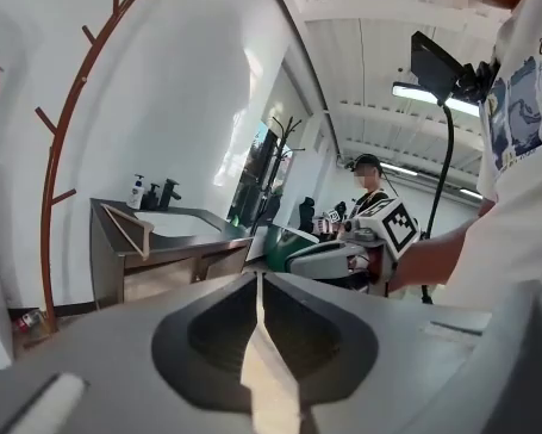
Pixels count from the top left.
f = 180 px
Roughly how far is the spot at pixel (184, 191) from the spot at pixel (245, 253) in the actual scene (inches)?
It's about 22.5 in.
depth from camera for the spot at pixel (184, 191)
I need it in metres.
It's roughly 1.096 m from the lens.
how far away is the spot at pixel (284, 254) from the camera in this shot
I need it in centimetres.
233.5 cm from the camera.
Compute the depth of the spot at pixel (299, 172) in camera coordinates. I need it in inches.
Around 119.2 in.
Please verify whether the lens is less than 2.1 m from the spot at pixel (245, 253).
Yes
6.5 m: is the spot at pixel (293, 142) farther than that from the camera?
No
